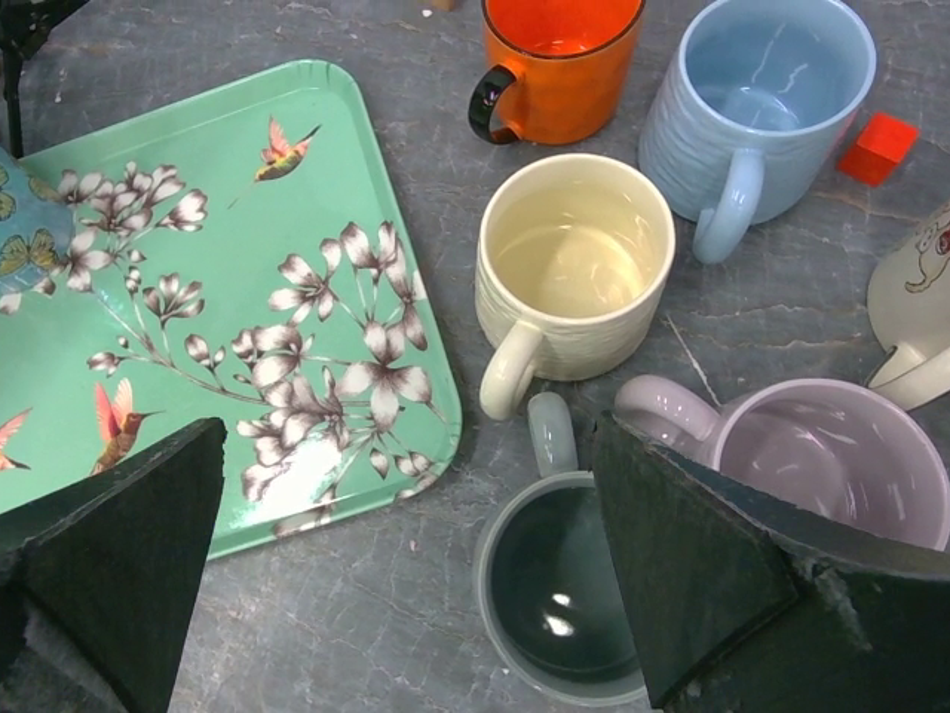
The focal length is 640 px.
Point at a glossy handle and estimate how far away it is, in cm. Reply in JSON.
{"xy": [725, 222], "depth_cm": 31.4}
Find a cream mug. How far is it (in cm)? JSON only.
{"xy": [576, 233], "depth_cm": 38.3}
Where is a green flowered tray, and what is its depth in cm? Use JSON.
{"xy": [230, 308], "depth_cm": 40.8}
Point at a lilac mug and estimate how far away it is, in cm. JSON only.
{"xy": [812, 438], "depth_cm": 33.5}
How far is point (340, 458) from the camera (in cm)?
37.0
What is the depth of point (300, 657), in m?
0.347
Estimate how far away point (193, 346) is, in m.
0.404
